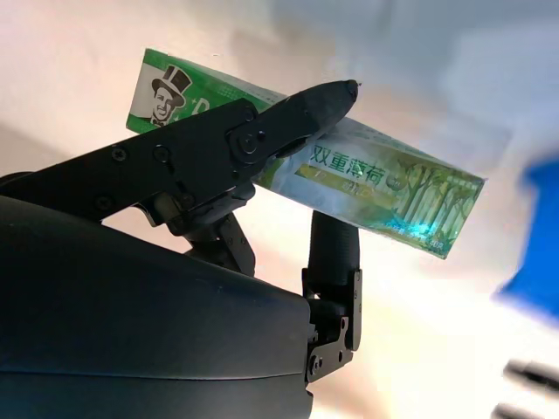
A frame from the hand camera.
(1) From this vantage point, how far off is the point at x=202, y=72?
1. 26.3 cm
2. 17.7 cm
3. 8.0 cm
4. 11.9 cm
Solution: 4.
